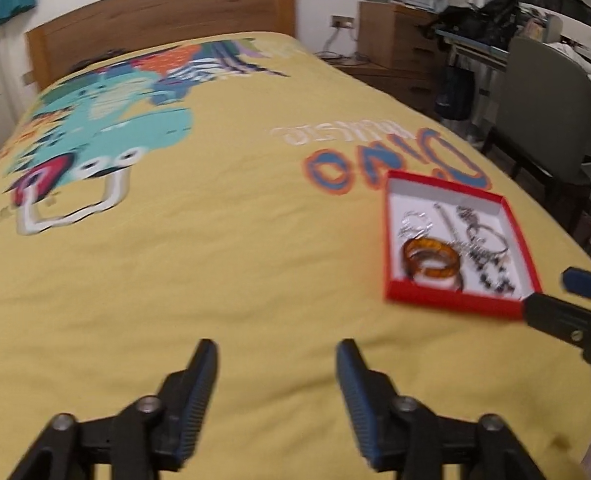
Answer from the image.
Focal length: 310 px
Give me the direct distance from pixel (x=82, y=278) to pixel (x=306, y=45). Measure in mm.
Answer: The distance is about 1883 mm.
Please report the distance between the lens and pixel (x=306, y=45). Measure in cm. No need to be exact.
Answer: It's 165 cm away.
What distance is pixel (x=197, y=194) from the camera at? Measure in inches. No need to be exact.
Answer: 16 in or so.
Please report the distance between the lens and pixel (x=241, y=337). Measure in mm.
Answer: It's about 267 mm away.
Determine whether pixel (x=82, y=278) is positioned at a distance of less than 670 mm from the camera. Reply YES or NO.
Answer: YES
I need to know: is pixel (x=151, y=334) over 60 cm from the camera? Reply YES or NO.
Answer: NO
